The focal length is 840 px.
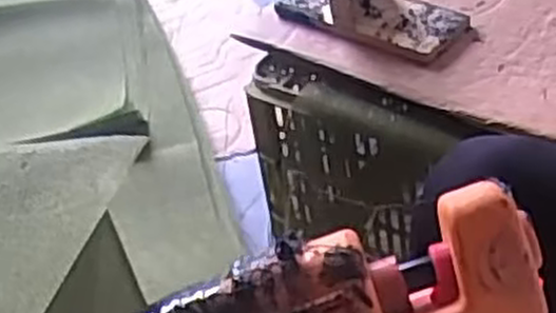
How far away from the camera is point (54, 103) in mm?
1399

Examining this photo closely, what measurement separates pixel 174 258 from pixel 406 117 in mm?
397

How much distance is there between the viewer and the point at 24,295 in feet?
1.096

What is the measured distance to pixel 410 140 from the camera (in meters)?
0.801

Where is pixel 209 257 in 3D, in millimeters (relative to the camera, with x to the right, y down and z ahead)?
(-80, 123, 1068)

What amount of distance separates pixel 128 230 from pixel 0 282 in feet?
2.523

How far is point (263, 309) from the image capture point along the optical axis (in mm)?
274

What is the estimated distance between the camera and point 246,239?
43.20 inches

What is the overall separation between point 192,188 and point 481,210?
2.967 feet

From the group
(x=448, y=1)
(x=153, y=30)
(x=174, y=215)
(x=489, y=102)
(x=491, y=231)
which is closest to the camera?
(x=491, y=231)

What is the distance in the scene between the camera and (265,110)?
0.898 metres

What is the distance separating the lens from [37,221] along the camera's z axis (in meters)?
0.372

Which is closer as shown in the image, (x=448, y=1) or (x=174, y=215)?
(x=448, y=1)

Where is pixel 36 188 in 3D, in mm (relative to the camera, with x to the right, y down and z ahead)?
(-103, 13, 392)

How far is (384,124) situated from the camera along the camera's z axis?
81.5 centimetres

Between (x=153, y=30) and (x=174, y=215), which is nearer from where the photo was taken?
(x=174, y=215)

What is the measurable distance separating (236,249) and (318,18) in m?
0.334

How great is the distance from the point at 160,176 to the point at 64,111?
0.928ft

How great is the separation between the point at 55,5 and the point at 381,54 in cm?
88.5

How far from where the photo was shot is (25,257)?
13.95 inches

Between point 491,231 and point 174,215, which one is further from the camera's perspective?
point 174,215

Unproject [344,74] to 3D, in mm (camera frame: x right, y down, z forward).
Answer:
(66, -81, 829)

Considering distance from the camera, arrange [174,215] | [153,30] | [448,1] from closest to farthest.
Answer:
[448,1], [174,215], [153,30]
